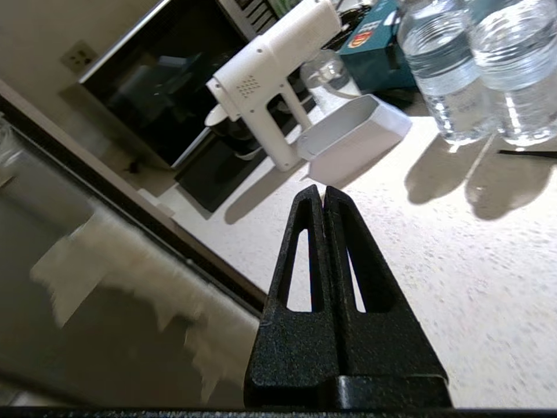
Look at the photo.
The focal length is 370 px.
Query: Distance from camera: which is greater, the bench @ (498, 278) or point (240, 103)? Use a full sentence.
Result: Out of the bench @ (498, 278) and point (240, 103), the one further from the camera is point (240, 103).
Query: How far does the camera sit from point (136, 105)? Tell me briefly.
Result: From the lens, point (136, 105) is about 0.881 meters away.
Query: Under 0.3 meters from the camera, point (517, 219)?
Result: no
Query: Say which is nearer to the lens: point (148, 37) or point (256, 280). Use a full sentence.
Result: Measured from the camera, the closer of point (148, 37) and point (256, 280) is point (256, 280).
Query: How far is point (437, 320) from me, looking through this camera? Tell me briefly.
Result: Judging by eye, point (437, 320) is 0.337 meters from the camera.
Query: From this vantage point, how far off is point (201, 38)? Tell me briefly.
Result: The range from the camera to point (201, 38) is 0.917 meters.
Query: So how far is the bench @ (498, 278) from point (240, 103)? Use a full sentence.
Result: Measured in 3D, the distance from the bench @ (498, 278) to point (240, 103) is 0.420 meters.
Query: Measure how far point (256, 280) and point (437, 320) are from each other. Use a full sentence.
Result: Measured in 3D, the distance from point (256, 280) to point (437, 320) is 0.248 meters.
